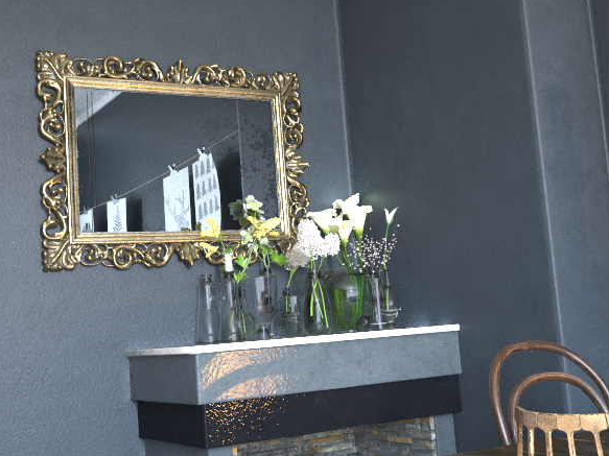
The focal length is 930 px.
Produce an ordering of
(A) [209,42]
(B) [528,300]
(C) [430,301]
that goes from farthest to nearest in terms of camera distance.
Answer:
1. (A) [209,42]
2. (C) [430,301]
3. (B) [528,300]

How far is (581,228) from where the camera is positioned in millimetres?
2918

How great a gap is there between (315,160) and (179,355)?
3.92 feet

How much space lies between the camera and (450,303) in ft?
10.7

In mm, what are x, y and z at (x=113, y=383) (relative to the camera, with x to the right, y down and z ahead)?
(-660, 537, 3242)

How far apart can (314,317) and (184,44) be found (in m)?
1.16

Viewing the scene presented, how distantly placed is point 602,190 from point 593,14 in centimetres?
60

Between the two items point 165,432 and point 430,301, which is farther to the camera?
point 430,301

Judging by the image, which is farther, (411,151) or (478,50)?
(411,151)

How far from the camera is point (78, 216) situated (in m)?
3.23

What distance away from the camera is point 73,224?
126 inches

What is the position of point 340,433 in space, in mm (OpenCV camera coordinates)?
(138, 793, 3602)

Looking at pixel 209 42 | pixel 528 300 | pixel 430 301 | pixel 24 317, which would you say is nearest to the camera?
pixel 528 300

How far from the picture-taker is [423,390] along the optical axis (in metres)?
3.16

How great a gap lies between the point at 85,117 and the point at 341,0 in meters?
1.24

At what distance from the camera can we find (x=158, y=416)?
3.10 meters

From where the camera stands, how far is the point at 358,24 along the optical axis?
148 inches

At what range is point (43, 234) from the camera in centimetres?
316

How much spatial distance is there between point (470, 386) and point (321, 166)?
1.11m

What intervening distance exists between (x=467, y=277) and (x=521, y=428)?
1.81 m

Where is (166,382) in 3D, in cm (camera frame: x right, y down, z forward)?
(-44, 49, 297)

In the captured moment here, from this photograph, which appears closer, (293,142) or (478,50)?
(478,50)

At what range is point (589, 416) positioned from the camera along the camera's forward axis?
50.6 inches
